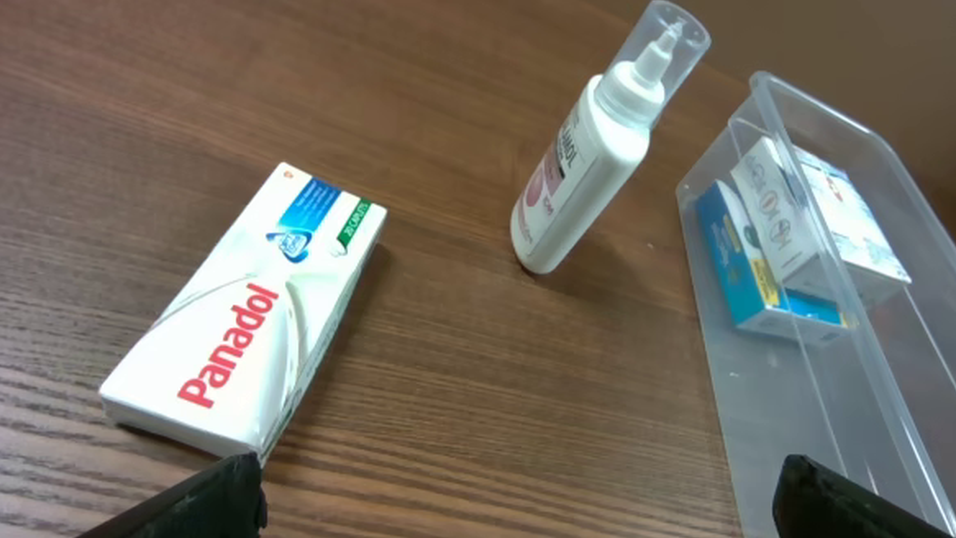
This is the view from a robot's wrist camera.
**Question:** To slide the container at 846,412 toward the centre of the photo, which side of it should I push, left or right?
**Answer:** right

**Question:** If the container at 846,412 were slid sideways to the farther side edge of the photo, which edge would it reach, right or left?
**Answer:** left

